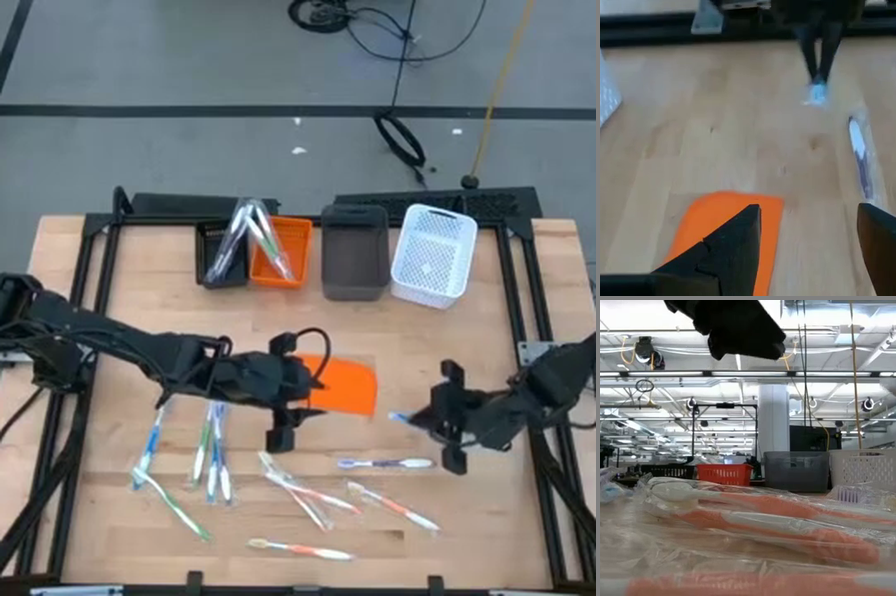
What's the lateral misalignment of the orange sheet near <704, 214> relative to the jaws (centimetres)? Return JSON. Count right as positive.
=> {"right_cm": -8.9}
Would the gripper still be short of the orange sheet near <704, 214> after advancing 30 cm in the direction it points? Return JSON.
=> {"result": false}
Teleop question: on the wrist feed, do I drive up or down to aim at the orange sheet near <704, 214>? Return JSON.
=> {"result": "down"}
